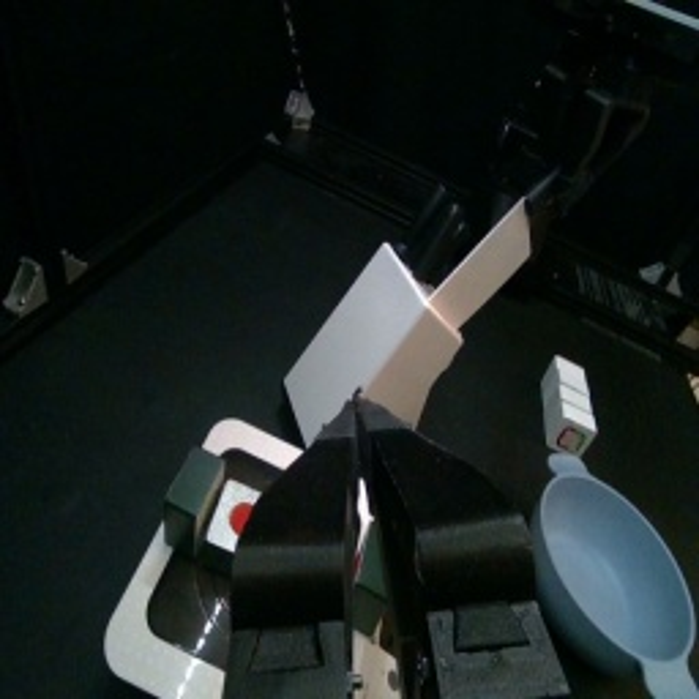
From this vantage point, how far off is the holder at pixel (369, 331)? Approximately 33.3 centimetres
